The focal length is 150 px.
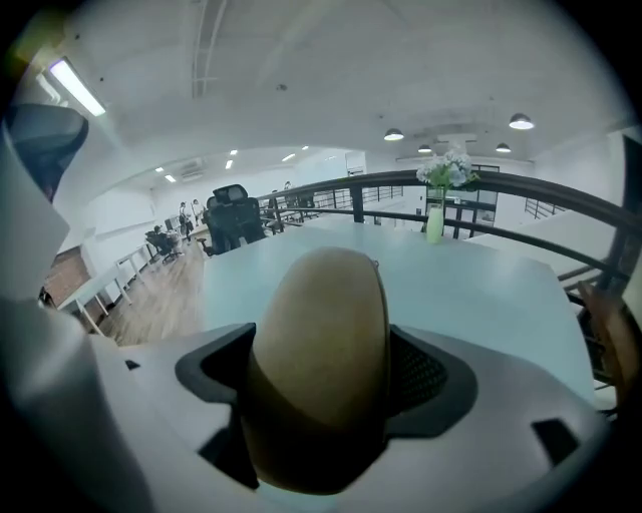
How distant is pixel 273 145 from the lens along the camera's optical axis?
118.33 inches

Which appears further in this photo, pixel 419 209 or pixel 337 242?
pixel 419 209

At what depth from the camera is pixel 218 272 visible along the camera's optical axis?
0.522 m

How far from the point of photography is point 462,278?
0.309 metres

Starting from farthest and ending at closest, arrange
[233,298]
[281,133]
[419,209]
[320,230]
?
[419,209] > [281,133] > [320,230] > [233,298]

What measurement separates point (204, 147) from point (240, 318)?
387.1 centimetres

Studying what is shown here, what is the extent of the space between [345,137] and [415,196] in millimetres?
4783

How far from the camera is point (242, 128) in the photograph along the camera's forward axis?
2.486 meters

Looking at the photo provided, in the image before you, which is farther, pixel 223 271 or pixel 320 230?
pixel 320 230

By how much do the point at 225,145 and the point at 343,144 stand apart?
3.232 meters

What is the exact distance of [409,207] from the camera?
6821mm

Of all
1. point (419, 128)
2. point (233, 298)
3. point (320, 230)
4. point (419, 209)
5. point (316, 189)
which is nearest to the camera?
point (233, 298)

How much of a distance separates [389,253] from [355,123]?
495.7 cm

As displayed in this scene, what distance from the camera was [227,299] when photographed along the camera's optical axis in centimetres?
36.3

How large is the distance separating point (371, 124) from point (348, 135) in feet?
3.046

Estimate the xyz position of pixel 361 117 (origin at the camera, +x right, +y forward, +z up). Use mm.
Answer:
(1148, 3446, 3976)

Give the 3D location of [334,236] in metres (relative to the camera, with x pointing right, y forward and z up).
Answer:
(0.061, 0.739, 0.084)

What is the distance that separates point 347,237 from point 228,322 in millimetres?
579

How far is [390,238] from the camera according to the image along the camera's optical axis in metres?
0.628

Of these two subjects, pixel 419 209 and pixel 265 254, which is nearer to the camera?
pixel 265 254

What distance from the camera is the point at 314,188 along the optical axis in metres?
1.235

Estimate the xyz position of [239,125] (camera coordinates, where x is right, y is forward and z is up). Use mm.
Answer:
(-1781, 2425, 2764)

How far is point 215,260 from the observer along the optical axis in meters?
0.644
